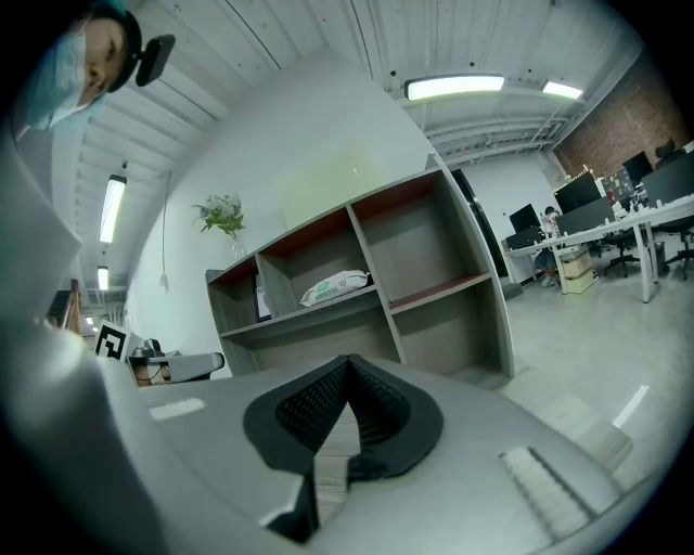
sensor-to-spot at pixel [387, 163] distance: 49.8 centimeters
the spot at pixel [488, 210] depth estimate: 253.8 centimeters
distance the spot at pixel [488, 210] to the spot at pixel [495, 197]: 36.0 centimeters
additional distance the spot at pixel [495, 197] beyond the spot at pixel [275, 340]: 189.6 centimeters
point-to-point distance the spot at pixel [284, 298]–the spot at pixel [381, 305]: 30.8 centimeters
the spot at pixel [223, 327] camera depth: 54.1 centimeters
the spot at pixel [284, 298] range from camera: 51.0 centimeters
